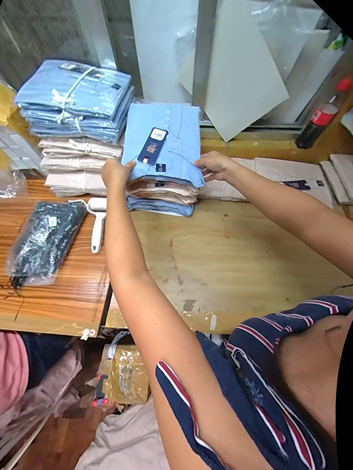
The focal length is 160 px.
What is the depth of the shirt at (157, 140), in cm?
45.0
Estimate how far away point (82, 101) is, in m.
0.429
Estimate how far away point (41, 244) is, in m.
0.466
